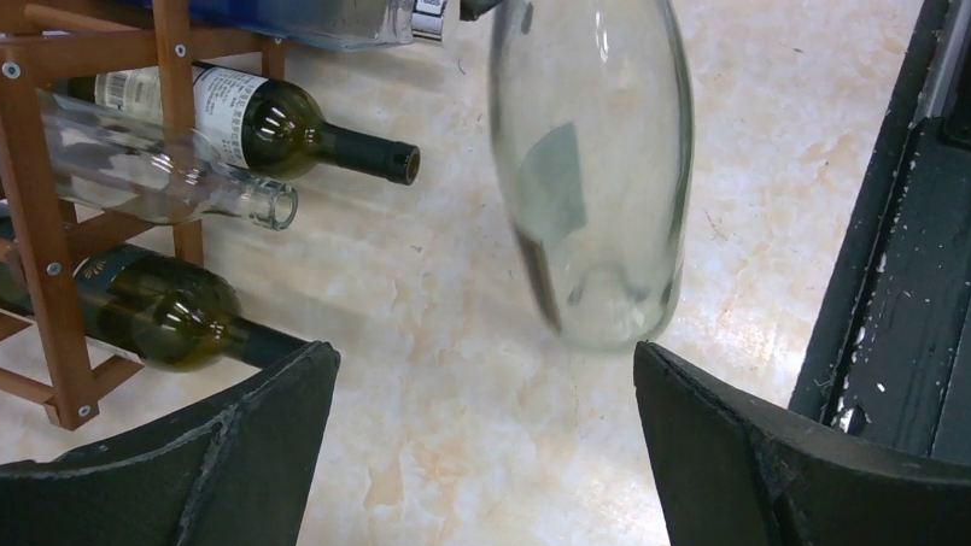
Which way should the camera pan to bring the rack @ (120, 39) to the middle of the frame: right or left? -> left
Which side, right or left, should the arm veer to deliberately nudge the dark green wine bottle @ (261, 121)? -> left
